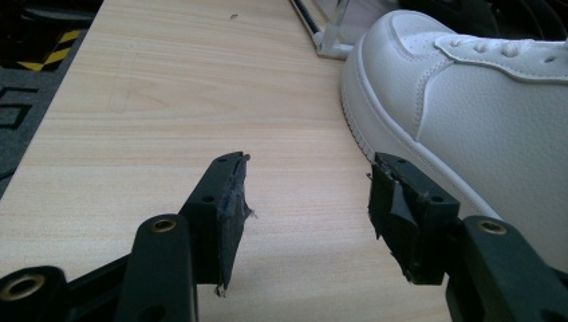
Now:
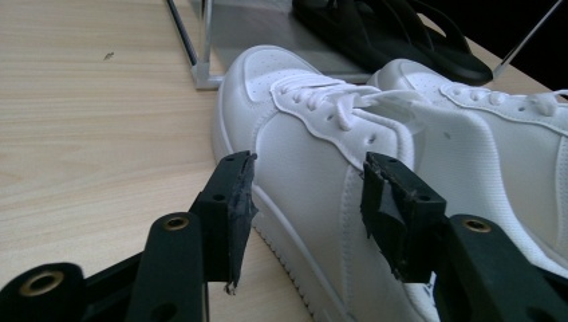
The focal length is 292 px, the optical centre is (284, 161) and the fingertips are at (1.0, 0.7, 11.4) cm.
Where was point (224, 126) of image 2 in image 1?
[369, 83]
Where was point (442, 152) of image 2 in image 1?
out of view
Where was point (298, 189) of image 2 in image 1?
[488, 142]
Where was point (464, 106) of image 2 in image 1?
out of view
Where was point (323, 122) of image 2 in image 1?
[539, 65]
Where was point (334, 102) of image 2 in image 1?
[547, 47]
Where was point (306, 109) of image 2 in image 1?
[500, 56]
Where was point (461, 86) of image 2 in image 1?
out of view
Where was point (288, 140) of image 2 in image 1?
[473, 90]
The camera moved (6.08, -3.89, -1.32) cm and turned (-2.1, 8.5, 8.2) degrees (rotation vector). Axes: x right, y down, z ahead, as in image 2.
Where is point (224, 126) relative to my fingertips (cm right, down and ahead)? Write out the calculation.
Match in image 1: (369, 83)
Lens distortion: small
With the camera's turn undone = (369, 83) rotated by (2.1, -8.5, -8.2) degrees = (312, 66)
Parallax in x = 312 − 224 = 88 px
Pixels from centre = 312 − 284 = 28 px
Depth = (focal length × move right − pixels from centre × move ahead) / parallax = (292 × 6.08 − 28 × (-1.32)) / 88 = (1775.36 − (-36.96)) / 88 = 1812.32 / 88 = 20.6 cm
Right of the camera = (x − centre x) × depth / focal length = (224 − 284) × 20.6 / 292 = -4.2 cm
Down from the camera = (y − centre y) × depth / focal length = (126 − 161) × 20.6 / 292 = -2.5 cm
Offset = (right, down, depth) − fingertips = (-4.2, -2.5, 20.6) − (1.0, 0.7, 11.4) = (-5.2, -3.2, 9.2) cm
Between the fingers? no
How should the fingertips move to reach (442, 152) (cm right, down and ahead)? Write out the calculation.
Match in image 1: out of view, so can't triangulate
Estimated depth ≈ 14.2 cm
Right of the camera = (x − centre x) × depth / focal length = (442 − 284) × 14.2 / 292 = 7.7 cm
Down from the camera = (y − centre y) × depth / focal length = (152 − 161) × 14.2 / 292 = -0.4 cm
Offset = (right, down, depth) − fingertips = (7.7, -0.4, 14.2) − (1.0, 0.7, 11.4) = (6.7, -1.1, 2.8) cm
Between the fingers? no
